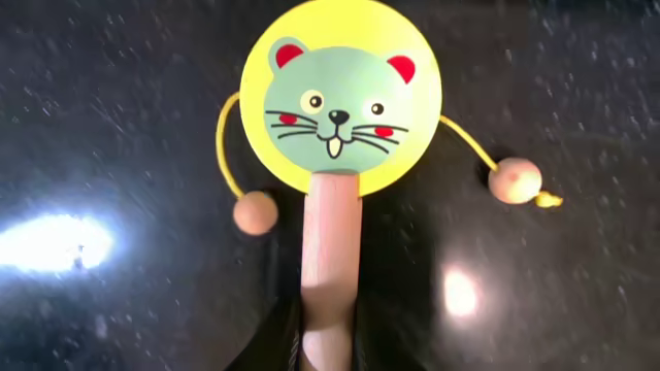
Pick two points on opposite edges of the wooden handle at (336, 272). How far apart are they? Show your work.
Physical size ≈ 1.3 cm
Edges: (301, 271), (357, 273)
Size in pixels = √((357 - 301)² + (273 - 271)²) = 56 px
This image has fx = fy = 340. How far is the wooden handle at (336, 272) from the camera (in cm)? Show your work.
Depth = focal length · physical size / size in pixels = 340 · 1.3 / 56 = 7.9 cm
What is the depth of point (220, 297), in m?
0.100
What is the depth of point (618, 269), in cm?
9.1
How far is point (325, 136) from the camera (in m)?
0.075
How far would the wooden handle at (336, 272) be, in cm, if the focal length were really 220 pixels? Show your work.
Depth = focal length · physical size / size in pixels = 220 · 1.3 / 56 = 5.1 cm
